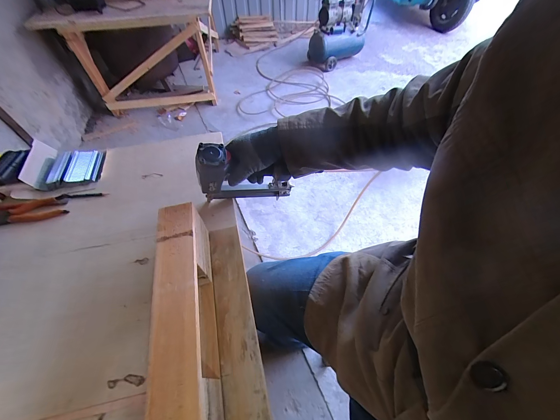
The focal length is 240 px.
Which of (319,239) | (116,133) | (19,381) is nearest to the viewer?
(19,381)

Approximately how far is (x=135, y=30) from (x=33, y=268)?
1301 mm

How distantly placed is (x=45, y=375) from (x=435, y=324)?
55.8cm

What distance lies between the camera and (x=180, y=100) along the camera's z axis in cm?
159.0

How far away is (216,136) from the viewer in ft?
2.393

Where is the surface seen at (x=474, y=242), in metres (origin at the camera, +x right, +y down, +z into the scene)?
(0.161, 0.027, 0.199)

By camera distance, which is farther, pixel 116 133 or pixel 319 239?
pixel 116 133

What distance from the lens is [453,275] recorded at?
20.3cm

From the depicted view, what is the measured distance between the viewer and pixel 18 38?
3.803 ft

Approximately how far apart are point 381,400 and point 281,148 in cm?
40.7

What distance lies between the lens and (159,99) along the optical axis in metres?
1.560

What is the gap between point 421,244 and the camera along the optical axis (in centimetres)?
22.3

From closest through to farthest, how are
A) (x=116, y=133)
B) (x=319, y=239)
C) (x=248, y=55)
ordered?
(x=319, y=239), (x=116, y=133), (x=248, y=55)

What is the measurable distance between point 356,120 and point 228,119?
1.405 metres

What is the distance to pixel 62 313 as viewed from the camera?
43.4cm

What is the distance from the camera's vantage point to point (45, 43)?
1248mm

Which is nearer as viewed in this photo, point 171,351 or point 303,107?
point 171,351

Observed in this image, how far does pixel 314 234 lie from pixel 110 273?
0.892 meters

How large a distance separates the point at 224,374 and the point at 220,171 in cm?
33.6

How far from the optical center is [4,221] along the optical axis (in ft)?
1.763

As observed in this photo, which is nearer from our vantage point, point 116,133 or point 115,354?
point 115,354

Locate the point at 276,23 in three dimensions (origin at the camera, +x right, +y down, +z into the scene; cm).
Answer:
(-3.0, -156.3, 201.9)

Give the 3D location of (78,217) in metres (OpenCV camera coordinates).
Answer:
(-0.466, 0.017, 0.556)
